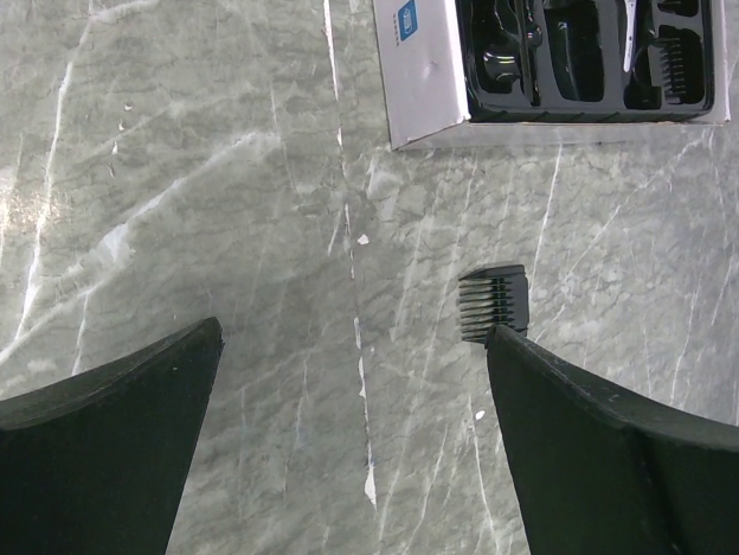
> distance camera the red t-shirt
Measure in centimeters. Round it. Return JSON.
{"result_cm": null}
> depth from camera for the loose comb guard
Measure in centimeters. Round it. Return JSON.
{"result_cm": 30}
